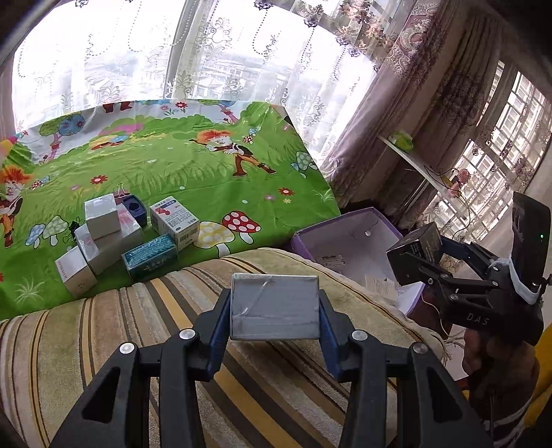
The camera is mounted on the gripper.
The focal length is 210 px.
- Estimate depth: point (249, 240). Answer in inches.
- 12.8 inches
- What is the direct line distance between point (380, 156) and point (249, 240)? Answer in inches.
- 52.3 inches
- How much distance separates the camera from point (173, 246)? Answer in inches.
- 9.6 inches
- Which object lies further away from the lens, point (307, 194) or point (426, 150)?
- Point (426, 150)
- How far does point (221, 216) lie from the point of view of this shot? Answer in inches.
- 13.3 inches
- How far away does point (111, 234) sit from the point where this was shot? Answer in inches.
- 8.4 inches
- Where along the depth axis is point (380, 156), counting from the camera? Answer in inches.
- 49.0 inches
